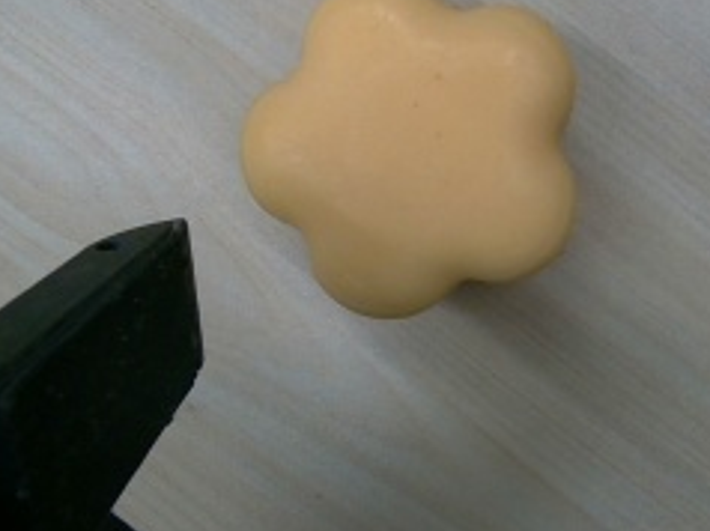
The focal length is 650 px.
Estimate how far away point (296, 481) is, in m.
0.158
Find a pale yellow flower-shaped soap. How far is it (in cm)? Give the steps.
Position in the image: (407, 162)
Edges: (243, 146), (559, 146)
Span in pixels = 559 − 243 = 316 px
Physical span ≈ 5.8 cm
Distance = focal length × physical span / span in pixels = 650 × 5.8 / 316 = 11.9 cm
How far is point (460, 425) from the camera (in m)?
0.155
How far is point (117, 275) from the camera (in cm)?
7.3
